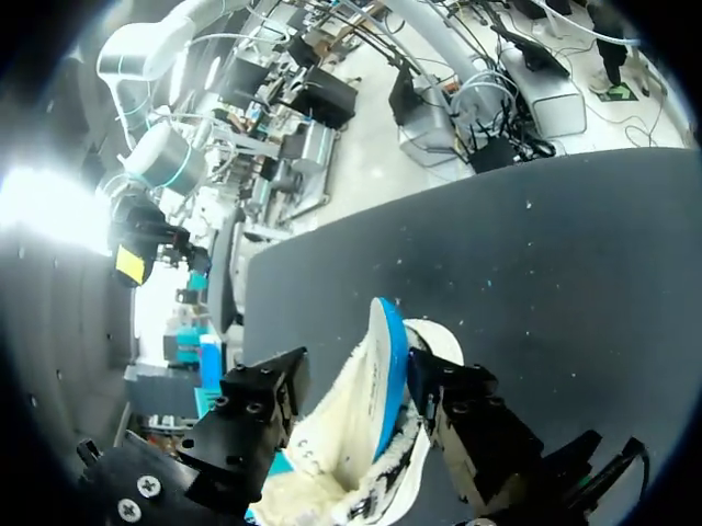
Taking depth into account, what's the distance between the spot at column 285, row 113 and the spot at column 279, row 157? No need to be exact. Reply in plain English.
The spot at column 279, row 157 lies at a distance from the spot at column 285, row 113 of about 104 centimetres.
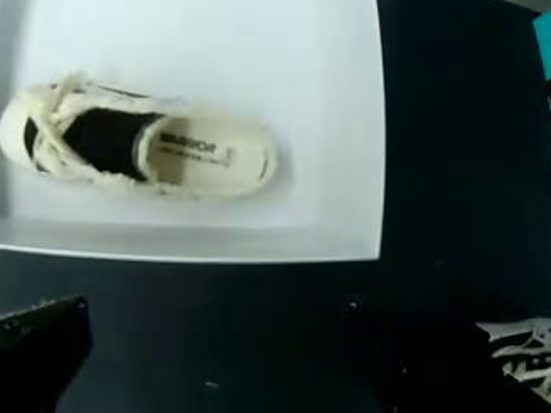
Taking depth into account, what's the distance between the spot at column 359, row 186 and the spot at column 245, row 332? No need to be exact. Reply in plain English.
The spot at column 245, row 332 lies at a distance from the spot at column 359, row 186 of about 20 centimetres.
